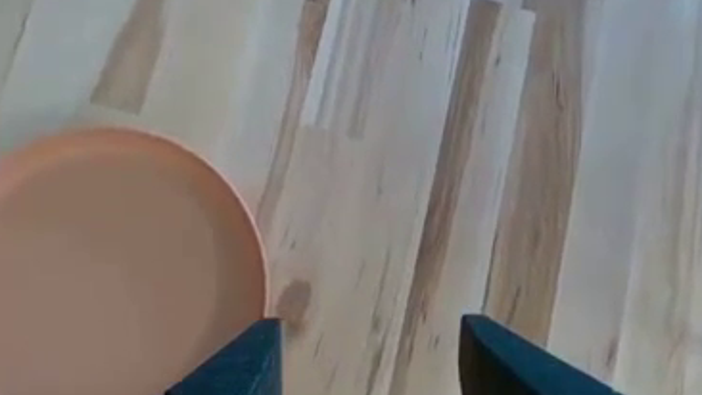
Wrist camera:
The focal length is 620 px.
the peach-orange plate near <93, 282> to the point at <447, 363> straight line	21.2 centimeters
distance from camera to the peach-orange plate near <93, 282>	34.7 centimeters
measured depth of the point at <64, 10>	38.1 centimeters
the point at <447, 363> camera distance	36.5 centimeters
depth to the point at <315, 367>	35.5 centimeters
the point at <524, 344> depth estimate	9.3 centimeters
